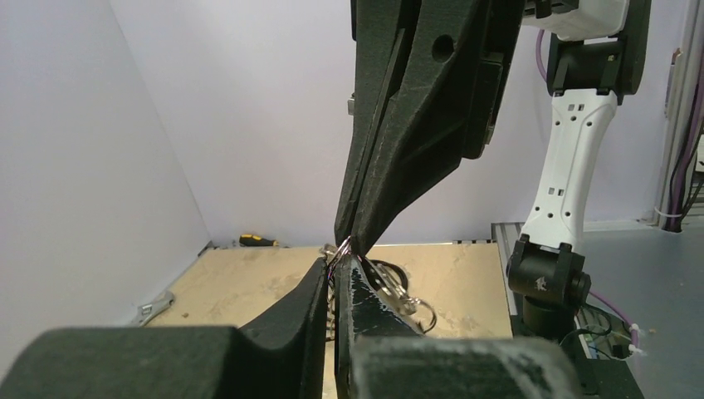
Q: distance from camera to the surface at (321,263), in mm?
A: About 141 mm from the camera.
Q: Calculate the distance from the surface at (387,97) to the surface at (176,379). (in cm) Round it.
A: Estimated: 11 cm.
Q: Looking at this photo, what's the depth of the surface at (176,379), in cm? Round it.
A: It's 3 cm away.
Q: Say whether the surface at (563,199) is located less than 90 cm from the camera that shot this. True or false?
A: true
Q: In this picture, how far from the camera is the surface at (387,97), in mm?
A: Its depth is about 127 mm.
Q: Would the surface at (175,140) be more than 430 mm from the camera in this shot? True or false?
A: true
